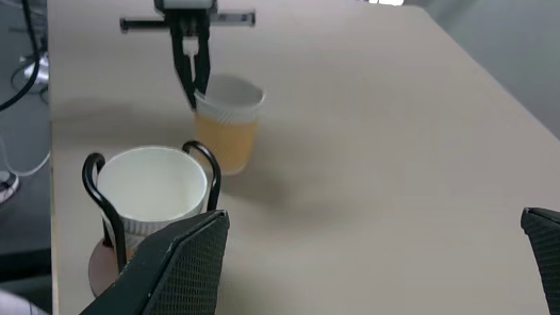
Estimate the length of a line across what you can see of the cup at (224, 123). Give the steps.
Real size ≈ 6.1 cm
Endpoints: (195, 117), (256, 131)
Size in pixels = √((256 - 195)² + (131 - 117)²) = 63 px
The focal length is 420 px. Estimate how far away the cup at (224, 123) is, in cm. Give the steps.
Depth = focal length × real size / size in pixels = 420 × 6.1 / 63 = 40.7 cm
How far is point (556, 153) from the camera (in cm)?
74.2
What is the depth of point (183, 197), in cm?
32.0
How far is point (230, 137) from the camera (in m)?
0.42
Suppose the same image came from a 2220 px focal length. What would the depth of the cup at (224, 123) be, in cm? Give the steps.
Depth = focal length × real size / size in pixels = 2220 × 6.1 / 63 = 215.0 cm
